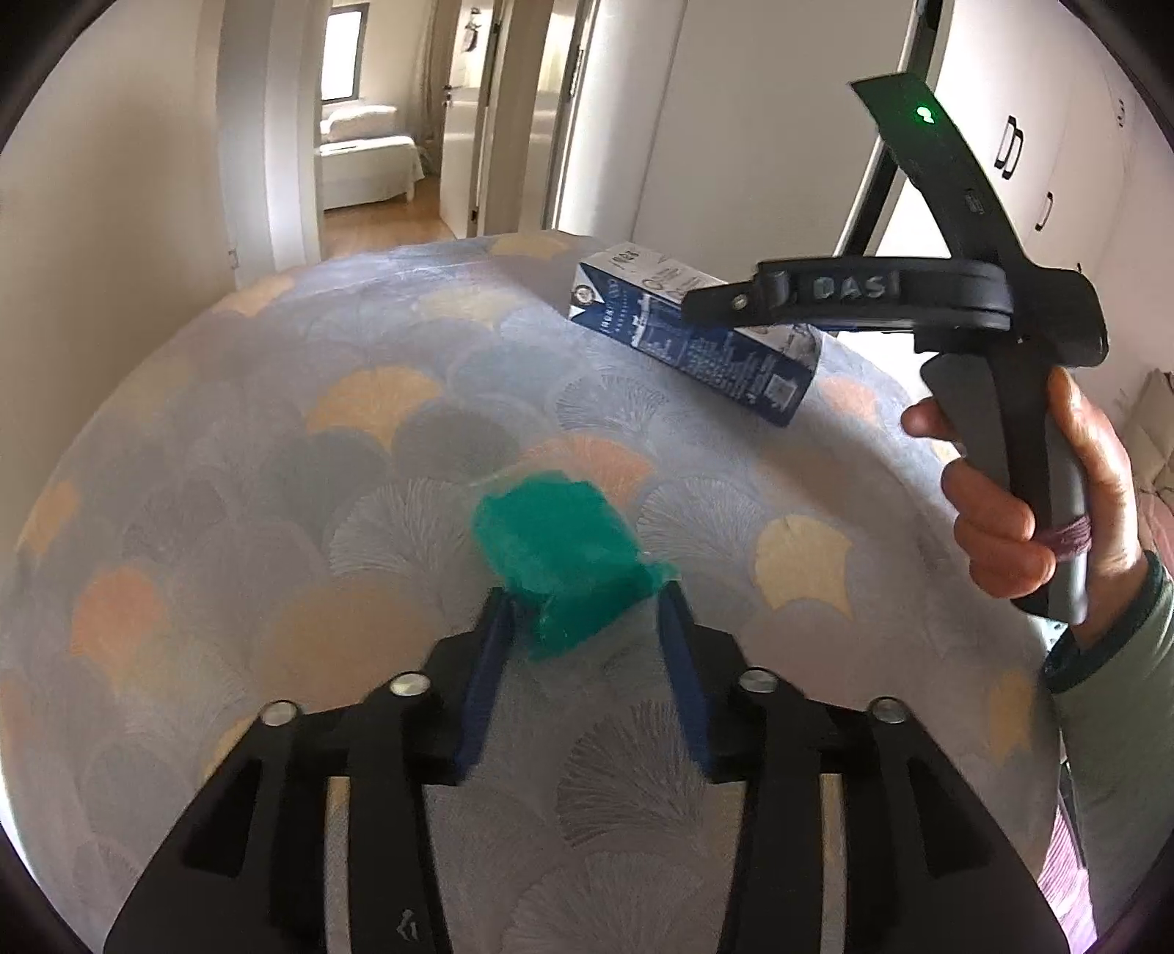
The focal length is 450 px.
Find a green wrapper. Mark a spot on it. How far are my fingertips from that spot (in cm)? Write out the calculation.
Where the fingertips would meet: pixel (586, 604), depth ~ 13.1 cm
Green wrapper: pixel (562, 562), depth ~ 11.6 cm
Ahead = object depth - fingertip depth = 11.6 - 13.1 = -1.5 cm
Right of the fingertips ~ -0.6 cm
Down from the fingertips ~ -1.5 cm
Distance = sqrt(ahead**2 + right**2 + down**2) = sqrt((-1.5)**2 + (-0.6)**2 + (-1.5)**2) = 2.2 cm
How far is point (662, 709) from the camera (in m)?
0.114
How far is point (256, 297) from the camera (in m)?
0.210
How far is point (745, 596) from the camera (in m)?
0.143
